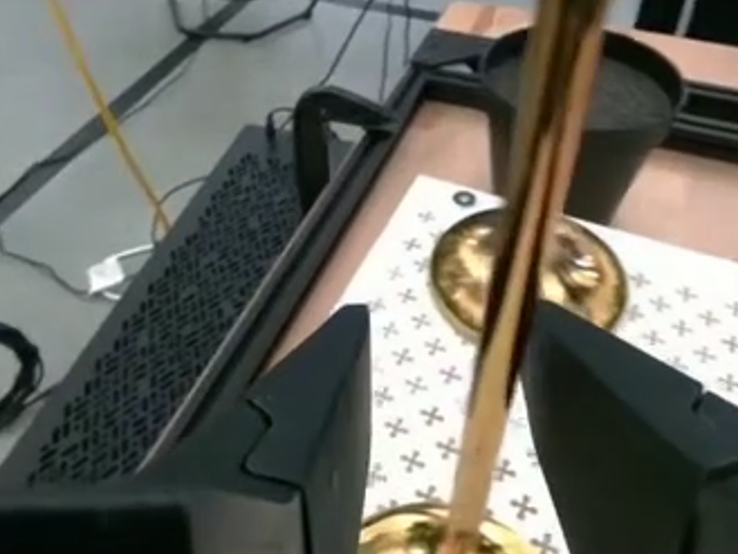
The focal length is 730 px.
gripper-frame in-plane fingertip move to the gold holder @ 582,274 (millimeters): 59 to the right, then 49 down
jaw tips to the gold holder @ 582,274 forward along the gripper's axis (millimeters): 120
